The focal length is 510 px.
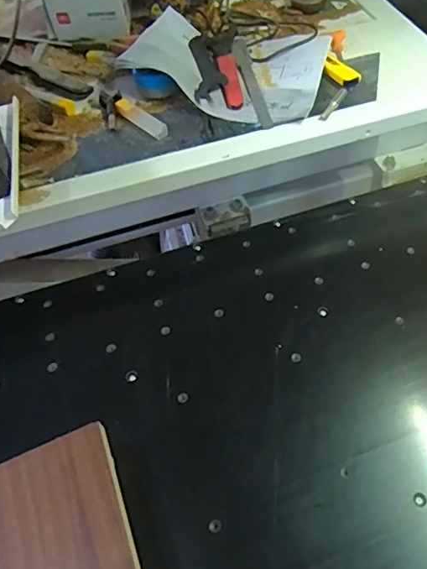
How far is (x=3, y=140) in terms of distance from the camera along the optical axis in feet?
1.946

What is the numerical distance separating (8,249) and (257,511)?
759 mm

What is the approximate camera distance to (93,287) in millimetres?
743

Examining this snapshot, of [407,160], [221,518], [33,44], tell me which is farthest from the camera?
[407,160]

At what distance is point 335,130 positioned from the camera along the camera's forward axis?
0.678 metres

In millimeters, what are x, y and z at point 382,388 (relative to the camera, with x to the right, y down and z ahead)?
(197, 120, 585)

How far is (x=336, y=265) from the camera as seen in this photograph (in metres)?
0.703

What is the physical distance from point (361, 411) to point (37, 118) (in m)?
0.552

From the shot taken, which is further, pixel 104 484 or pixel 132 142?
pixel 132 142

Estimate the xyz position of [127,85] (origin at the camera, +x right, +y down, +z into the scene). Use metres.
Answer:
(-0.136, -0.321, 0.815)

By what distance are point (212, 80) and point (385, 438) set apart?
532 mm

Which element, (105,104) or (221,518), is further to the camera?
(105,104)

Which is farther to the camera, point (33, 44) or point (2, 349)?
point (33, 44)

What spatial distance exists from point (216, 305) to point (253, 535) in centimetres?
27.9

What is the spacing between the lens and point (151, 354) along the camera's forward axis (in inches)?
26.09

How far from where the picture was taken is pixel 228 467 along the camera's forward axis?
22.30 inches

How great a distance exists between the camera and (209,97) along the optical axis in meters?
0.723

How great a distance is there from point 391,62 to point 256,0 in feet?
1.082

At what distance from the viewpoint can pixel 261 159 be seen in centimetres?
68.6

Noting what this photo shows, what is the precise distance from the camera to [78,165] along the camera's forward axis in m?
0.695

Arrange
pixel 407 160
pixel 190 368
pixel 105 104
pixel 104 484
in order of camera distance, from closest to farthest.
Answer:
pixel 104 484 < pixel 190 368 < pixel 105 104 < pixel 407 160

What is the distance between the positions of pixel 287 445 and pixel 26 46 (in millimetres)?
788

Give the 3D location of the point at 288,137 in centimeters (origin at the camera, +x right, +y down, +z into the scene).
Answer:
(10.3, -20.2, 67.5)
